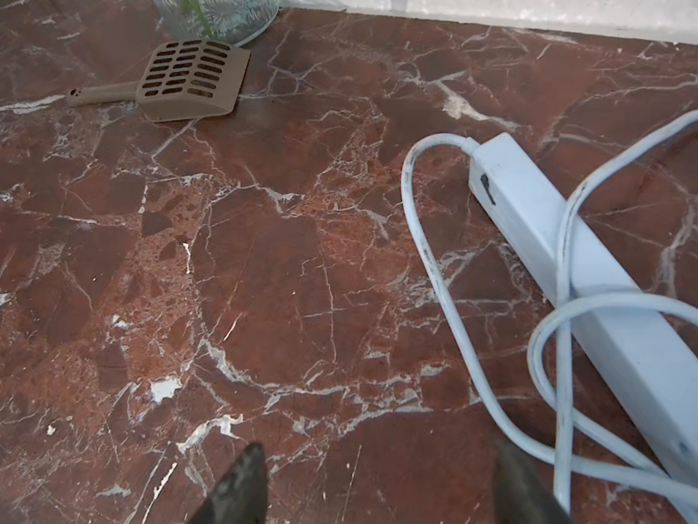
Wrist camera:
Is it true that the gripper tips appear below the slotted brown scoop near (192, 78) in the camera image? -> Yes.
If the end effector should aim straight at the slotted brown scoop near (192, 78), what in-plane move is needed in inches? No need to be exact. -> Jog 7 inches to the left and 1 inch up.
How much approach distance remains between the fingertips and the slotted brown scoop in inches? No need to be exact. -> 14 inches or so.
